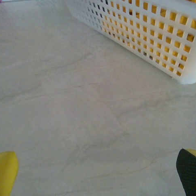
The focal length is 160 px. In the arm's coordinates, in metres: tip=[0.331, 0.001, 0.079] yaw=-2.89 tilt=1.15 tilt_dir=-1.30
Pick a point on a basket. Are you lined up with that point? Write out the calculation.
Basket: at (194, 49)
Going straight down, the gripper lands at: (101, 184)
Gap right in the image: about 0.093 m
Gap up in the image: about 0.098 m
Image right, in the arm's axes = (cos(yaw), sin(yaw)) = (cos(-2.89), sin(-2.89)) = (-0.969, -0.249)
Image up, in the arm's axes = (-sin(yaw), cos(yaw)) = (0.249, -0.969)
Move = gap right * image right + gap up * image up = 0.093 * (-0.969, -0.249) + 0.098 * (0.249, -0.969) = (-0.066, -0.118) m
Goal = tip + move = (0.331, 0.001) + (-0.066, -0.118) = (0.265, -0.117) m
Distance to move = sqrt((-0.066)^2 + (-0.118)^2) = 0.135 m
Lined up (within 0.02 m)? 0.135 >= 0.02, so no
